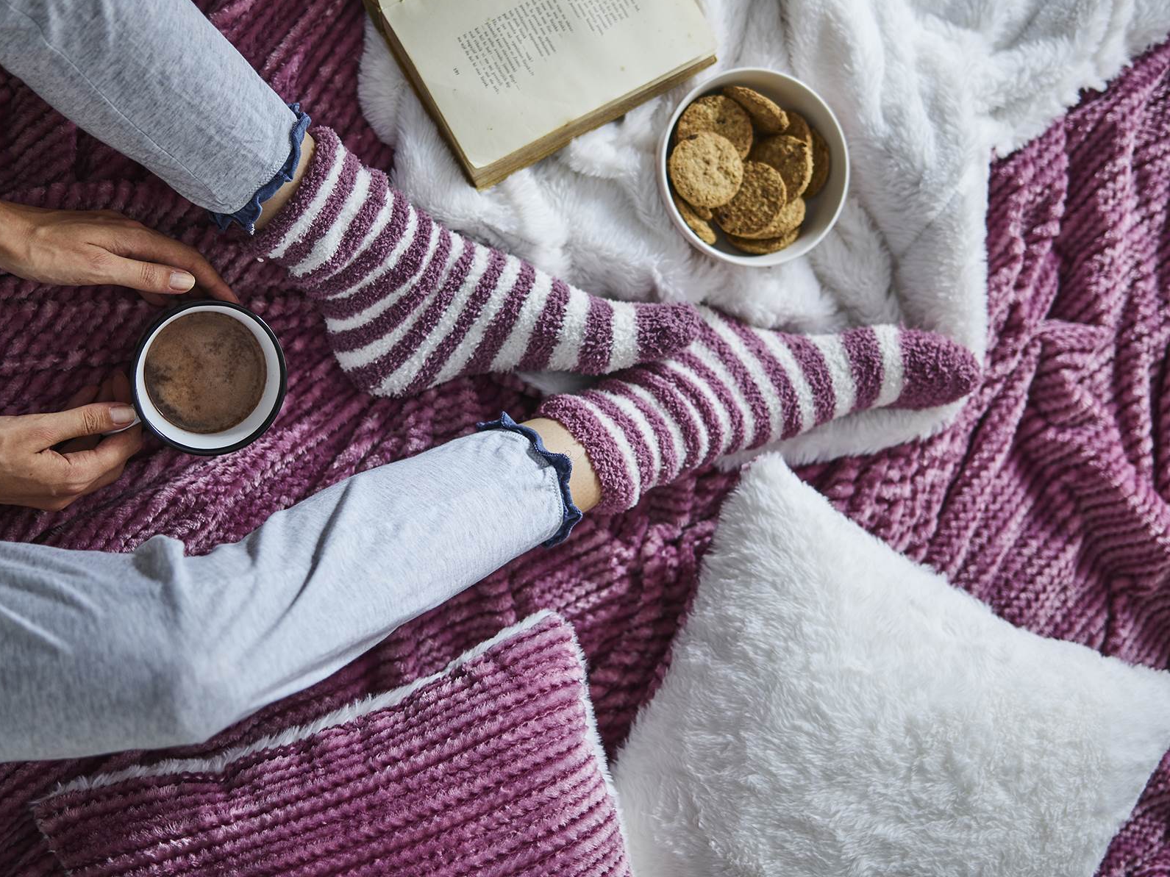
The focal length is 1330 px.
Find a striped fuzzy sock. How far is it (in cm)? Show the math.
Location: (440, 289)
Edge pixels: (262, 229), (660, 356)
Size in pixels = √((660 - 262)² + (356 - 229)²) = 418 px
Actual size ≈ 24.3 cm
Distance from the camera = focal length × actual size / size in pixels = 1330 × 24.3 / 418 = 77.3 cm
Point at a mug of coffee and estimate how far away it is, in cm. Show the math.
Location: (209, 378)
Edge pixels: (145, 426), (270, 330)
Size in pixels = √((270 - 145)² + (426 - 330)²) = 158 px
Actual size ≈ 8.8 cm
Distance from the camera = focal length × actual size / size in pixels = 1330 × 8.8 / 158 = 74.1 cm
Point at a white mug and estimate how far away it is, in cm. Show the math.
Location: (254, 416)
Edge pixels: (148, 428), (276, 339)
Size in pixels = √((276 - 148)² + (428 - 339)²) = 156 px
Actual size ≈ 8.6 cm
Distance from the camera = focal length × actual size / size in pixels = 1330 × 8.6 / 156 = 73.3 cm
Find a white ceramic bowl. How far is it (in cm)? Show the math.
Location: (815, 206)
Edge pixels: (758, 68), (778, 263)
Size in pixels = √((778 - 758)² + (263 - 68)²) = 196 px
Actual size ≈ 11.7 cm
Distance from the camera = focal length × actual size / size in pixels = 1330 × 11.7 / 196 = 79.4 cm
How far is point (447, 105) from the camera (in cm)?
78.3
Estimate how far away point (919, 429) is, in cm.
82.8
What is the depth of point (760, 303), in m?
0.822
